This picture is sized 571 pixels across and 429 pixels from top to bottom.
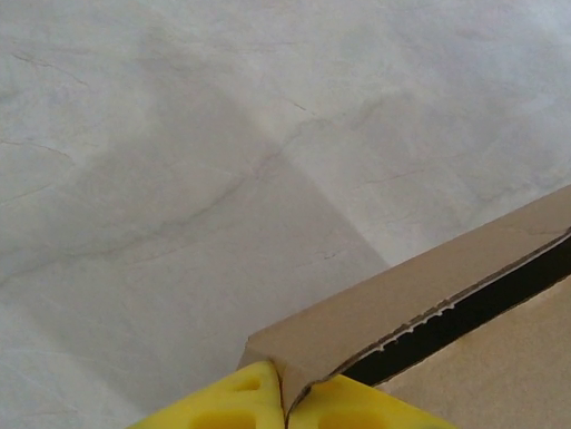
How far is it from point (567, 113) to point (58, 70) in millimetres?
419

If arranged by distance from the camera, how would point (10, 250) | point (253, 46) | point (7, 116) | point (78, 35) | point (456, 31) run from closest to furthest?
point (10, 250) < point (7, 116) < point (78, 35) < point (253, 46) < point (456, 31)

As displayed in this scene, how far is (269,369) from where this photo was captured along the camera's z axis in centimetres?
8.5

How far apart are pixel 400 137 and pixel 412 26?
119 millimetres

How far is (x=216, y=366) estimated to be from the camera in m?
0.25

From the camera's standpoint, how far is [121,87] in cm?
29.7

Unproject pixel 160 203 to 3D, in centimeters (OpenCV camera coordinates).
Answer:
(-7.8, -0.7, 27.4)

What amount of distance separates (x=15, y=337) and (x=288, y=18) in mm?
296

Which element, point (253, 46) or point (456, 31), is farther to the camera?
point (456, 31)

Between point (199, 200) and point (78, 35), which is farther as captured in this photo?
point (78, 35)

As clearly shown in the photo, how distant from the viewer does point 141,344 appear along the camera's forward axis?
0.24 meters

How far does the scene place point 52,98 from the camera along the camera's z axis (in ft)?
0.92

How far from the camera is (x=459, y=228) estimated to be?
32.2 centimetres

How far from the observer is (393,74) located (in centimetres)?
36.1

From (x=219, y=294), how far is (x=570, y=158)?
0.32 metres

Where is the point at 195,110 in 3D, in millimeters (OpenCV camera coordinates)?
(-62, -72, 303)

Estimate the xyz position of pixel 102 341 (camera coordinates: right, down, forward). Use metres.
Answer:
(-0.101, 0.070, 0.238)

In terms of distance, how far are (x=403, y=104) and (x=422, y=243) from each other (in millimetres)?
117

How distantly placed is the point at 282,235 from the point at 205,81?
0.411 feet

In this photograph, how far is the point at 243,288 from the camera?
0.27 m

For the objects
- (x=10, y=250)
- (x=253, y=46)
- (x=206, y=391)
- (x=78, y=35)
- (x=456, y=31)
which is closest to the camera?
(x=206, y=391)

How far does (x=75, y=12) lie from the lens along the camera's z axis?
0.31 metres

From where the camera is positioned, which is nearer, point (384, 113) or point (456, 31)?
point (384, 113)
